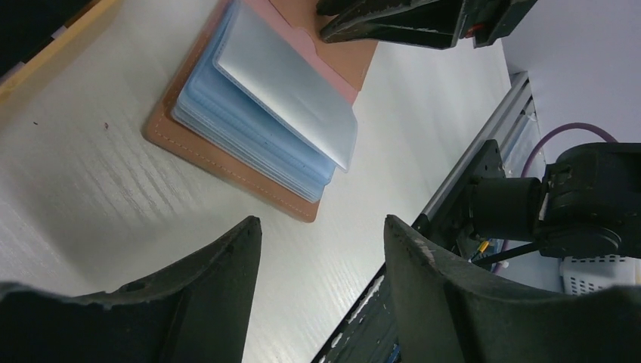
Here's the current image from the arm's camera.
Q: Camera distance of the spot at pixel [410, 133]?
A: roughly 0.285 metres
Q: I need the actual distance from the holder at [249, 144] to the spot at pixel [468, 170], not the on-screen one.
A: roughly 0.263 metres
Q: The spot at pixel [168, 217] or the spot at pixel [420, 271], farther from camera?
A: the spot at pixel [168, 217]
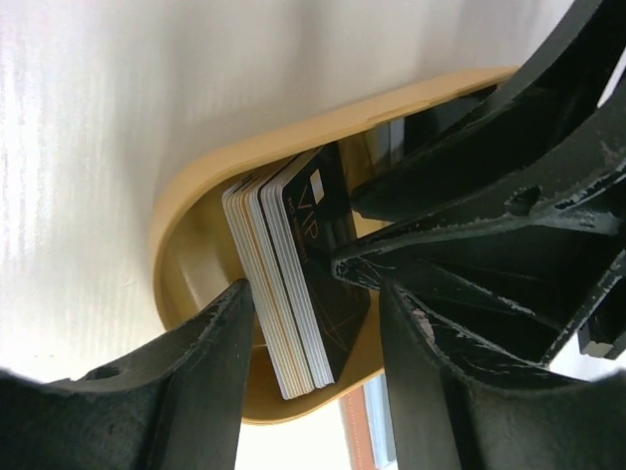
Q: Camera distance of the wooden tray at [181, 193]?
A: roughly 0.135 metres
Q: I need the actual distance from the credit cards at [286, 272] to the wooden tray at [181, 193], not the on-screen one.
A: roughly 0.041 metres
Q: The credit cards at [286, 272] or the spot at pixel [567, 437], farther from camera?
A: the credit cards at [286, 272]
